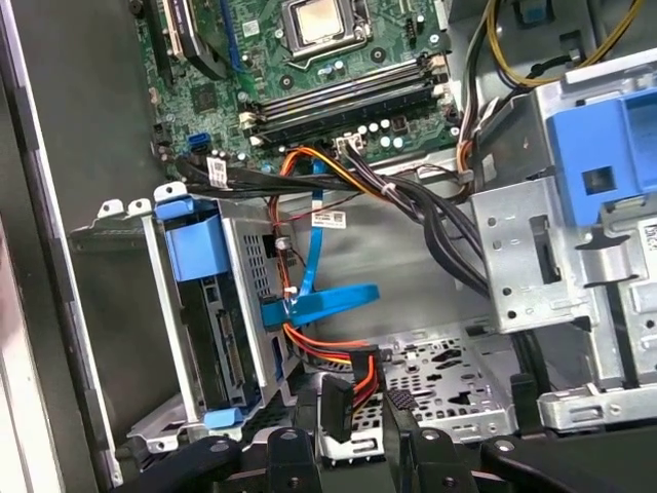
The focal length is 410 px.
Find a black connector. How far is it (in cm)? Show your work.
Pixel: (338, 406)
Edges: (334, 439), (338, 378)
Apparent size = √((338 − 334)² + (439 − 378)²) = 61 px
Physical size ≈ 2.7 cm
Distance from the camera = focal length × physical size ÷ apparent size = 410 × 2.7 ÷ 61 = 18.1 cm
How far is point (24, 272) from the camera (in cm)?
19.7
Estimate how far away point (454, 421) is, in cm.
17.3
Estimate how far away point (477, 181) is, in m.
0.25
